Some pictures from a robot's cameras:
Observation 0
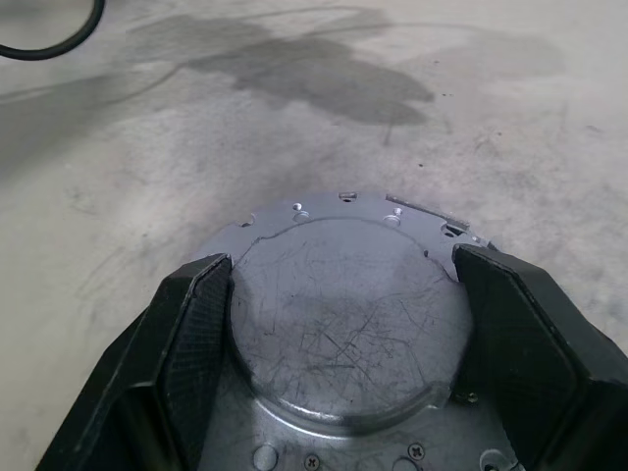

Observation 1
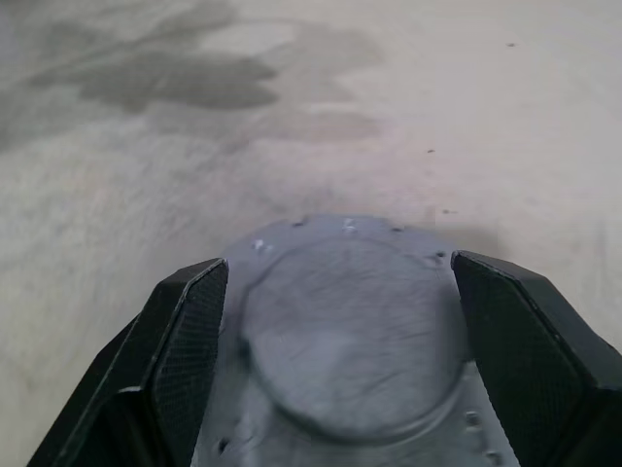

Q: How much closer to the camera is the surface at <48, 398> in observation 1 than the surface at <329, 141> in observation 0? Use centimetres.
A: 6.9 cm
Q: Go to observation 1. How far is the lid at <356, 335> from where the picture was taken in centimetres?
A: approximately 9.5 cm
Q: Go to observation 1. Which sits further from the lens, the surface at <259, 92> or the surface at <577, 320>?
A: the surface at <259, 92>
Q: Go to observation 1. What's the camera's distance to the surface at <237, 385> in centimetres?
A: approximately 9.0 cm
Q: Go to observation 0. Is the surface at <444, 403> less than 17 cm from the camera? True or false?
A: true
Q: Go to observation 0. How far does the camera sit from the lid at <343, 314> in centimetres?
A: approximately 9.3 cm
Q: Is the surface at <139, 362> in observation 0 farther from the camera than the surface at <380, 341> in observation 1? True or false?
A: false
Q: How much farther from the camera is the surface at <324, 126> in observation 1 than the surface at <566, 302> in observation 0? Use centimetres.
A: 12.6 cm
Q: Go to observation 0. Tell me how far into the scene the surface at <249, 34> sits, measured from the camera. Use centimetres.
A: approximately 28.2 cm
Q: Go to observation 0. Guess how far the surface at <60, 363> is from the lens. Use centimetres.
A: approximately 11.7 cm
